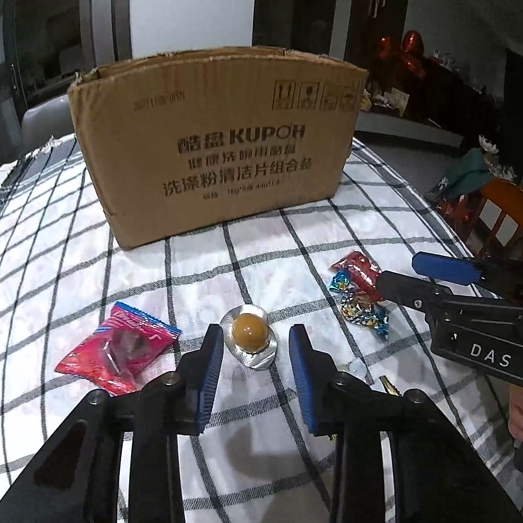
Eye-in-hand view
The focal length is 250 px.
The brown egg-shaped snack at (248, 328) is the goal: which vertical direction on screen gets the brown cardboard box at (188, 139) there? down
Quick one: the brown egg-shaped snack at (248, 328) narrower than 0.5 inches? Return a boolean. False
